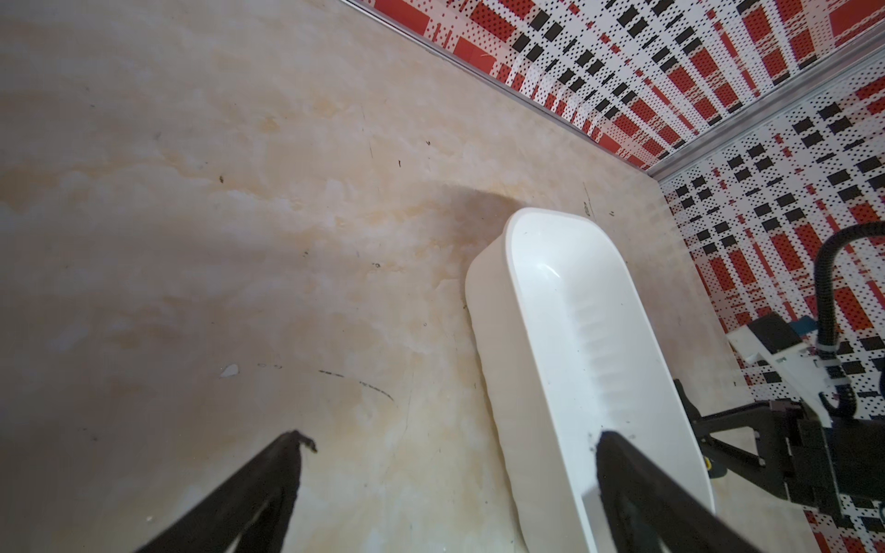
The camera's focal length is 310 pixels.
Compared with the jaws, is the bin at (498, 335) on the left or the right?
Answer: The bin at (498, 335)? right.
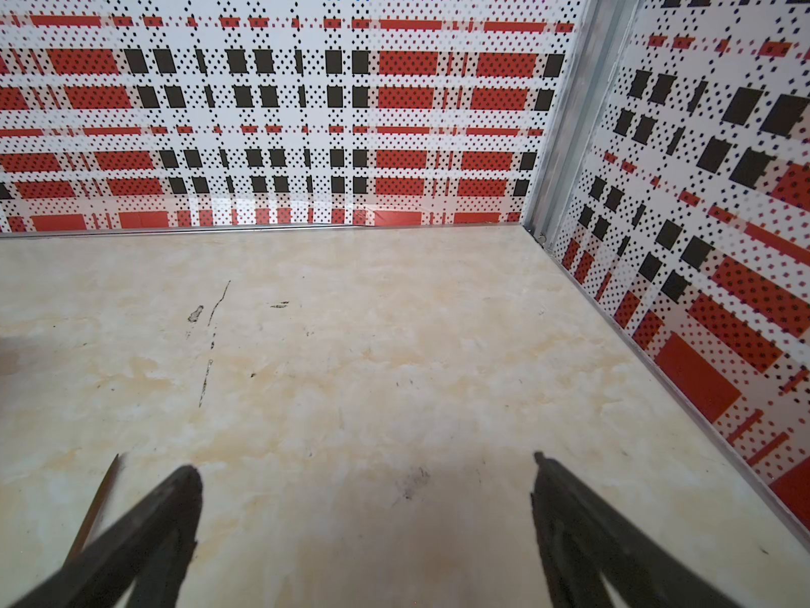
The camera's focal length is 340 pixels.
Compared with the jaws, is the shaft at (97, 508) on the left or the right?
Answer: The shaft at (97, 508)? left.
